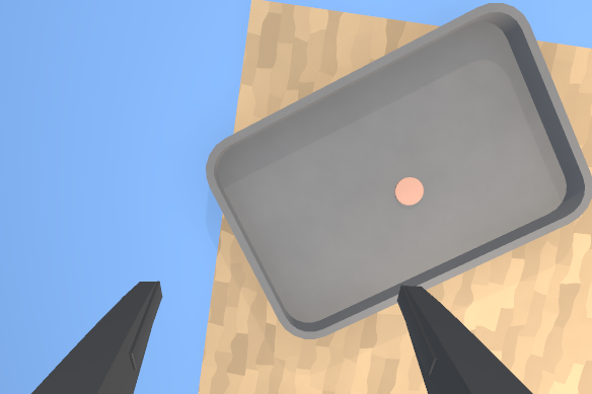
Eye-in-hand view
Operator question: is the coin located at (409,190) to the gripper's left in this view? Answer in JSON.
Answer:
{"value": false}
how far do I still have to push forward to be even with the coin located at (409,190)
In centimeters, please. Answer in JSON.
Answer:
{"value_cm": 13.5}
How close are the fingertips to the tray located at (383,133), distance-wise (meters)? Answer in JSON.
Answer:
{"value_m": 0.174}
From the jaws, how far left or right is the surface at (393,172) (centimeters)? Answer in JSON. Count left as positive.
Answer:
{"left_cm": -8.8}
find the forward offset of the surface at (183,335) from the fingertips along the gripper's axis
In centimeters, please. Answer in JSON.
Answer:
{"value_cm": 9.6}
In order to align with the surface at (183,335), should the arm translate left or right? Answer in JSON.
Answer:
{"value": "left"}
